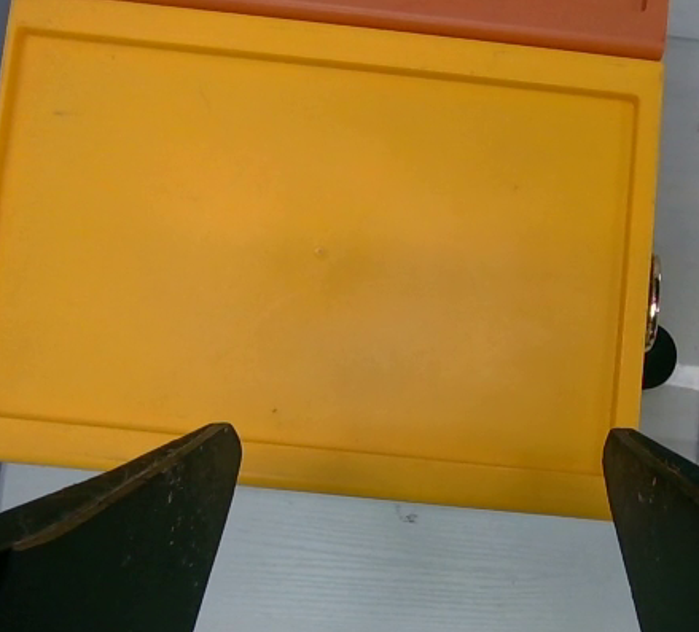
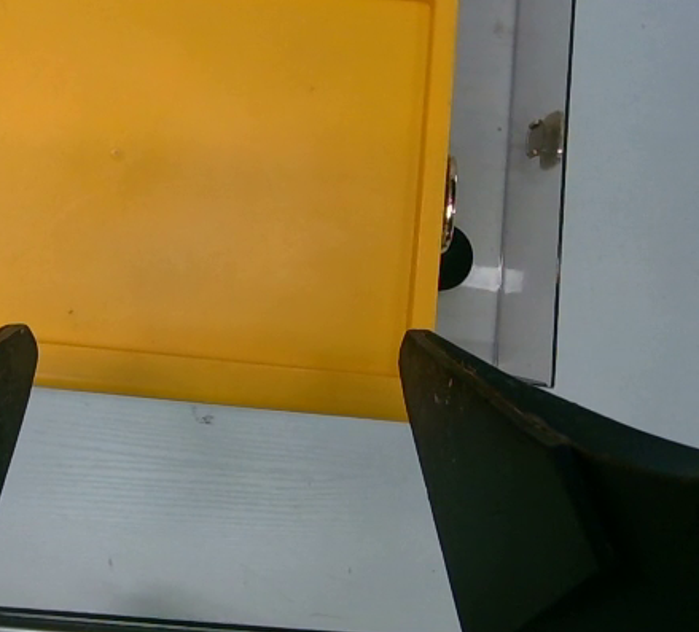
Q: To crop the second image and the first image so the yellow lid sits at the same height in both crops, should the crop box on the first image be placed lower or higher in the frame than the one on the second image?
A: lower
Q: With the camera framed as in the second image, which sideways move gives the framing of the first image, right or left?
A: left
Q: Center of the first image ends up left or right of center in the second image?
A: left
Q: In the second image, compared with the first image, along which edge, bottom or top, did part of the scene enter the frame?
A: bottom
